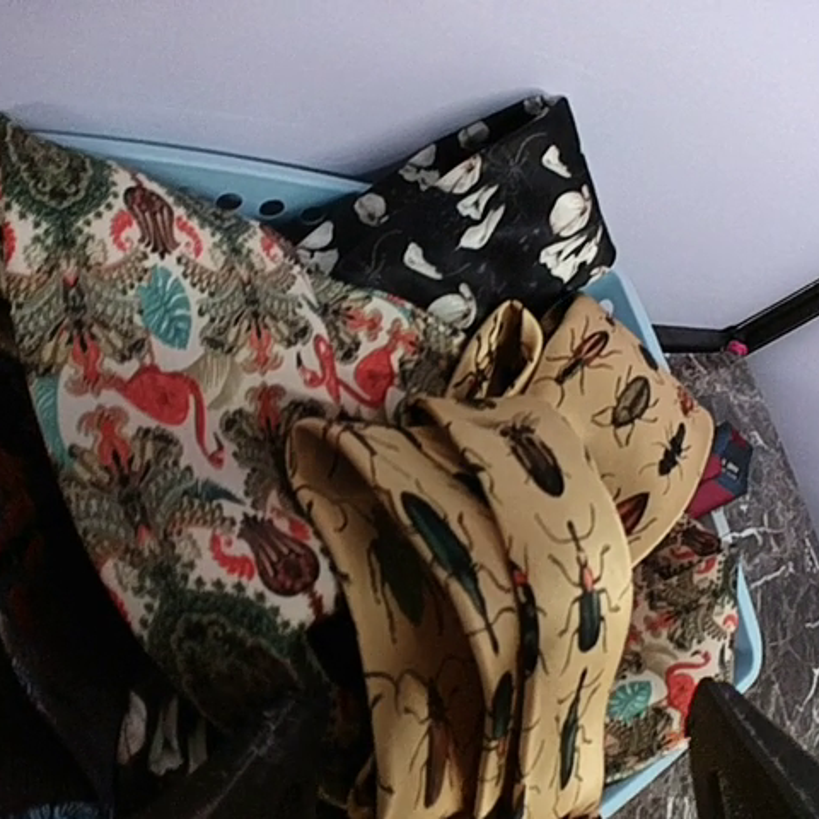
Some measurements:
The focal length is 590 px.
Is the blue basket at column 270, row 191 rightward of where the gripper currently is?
no
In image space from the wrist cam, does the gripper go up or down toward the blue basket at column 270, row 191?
up
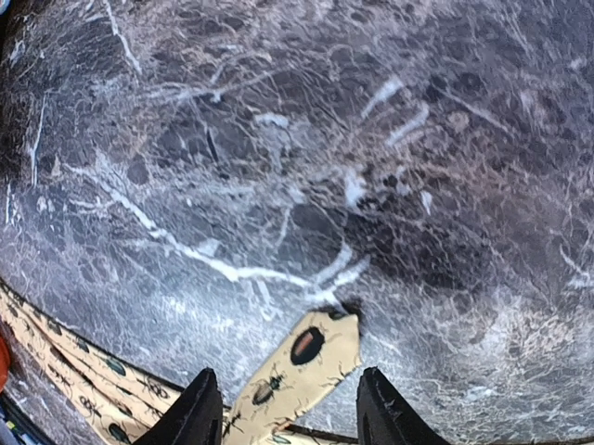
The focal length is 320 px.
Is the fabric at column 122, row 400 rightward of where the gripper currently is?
no
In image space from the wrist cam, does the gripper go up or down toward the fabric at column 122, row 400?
down
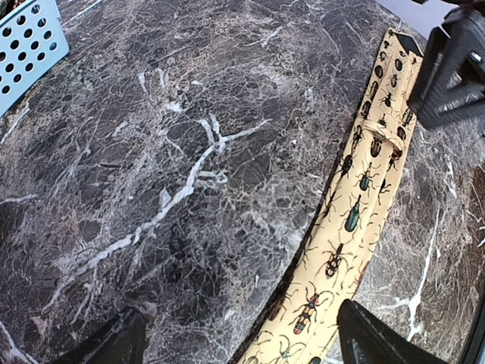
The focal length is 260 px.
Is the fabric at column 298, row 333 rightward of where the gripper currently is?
yes
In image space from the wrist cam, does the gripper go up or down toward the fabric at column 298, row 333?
down
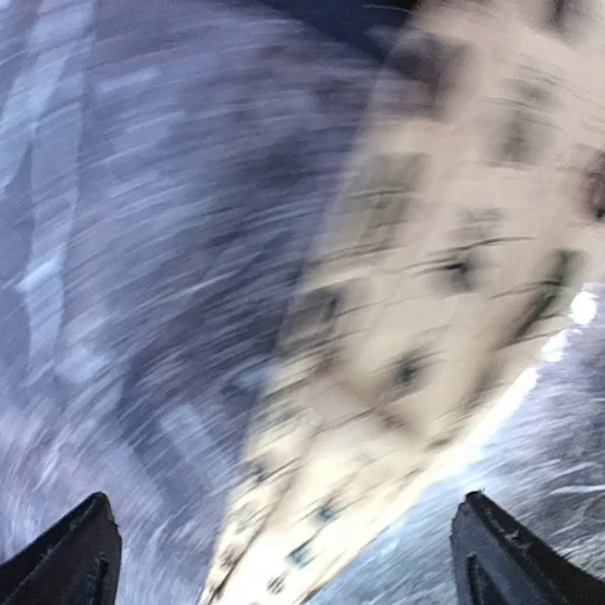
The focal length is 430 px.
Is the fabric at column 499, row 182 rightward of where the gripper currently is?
yes
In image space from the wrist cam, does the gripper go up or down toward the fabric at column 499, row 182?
up
